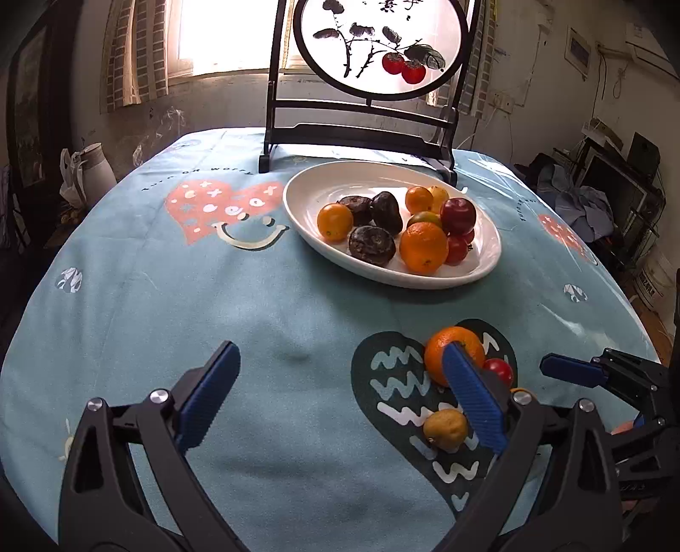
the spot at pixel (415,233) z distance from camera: 22 cm
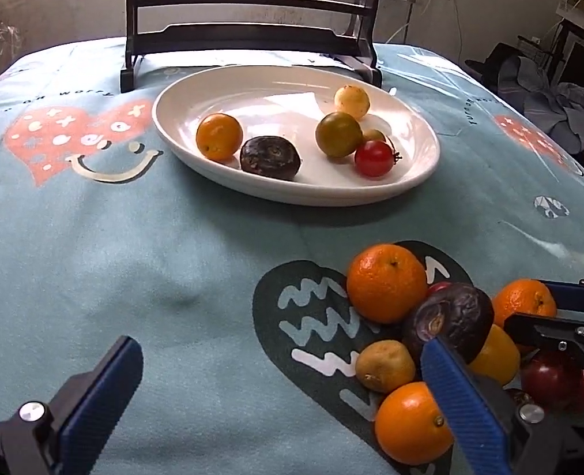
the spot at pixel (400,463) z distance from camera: 13 cm
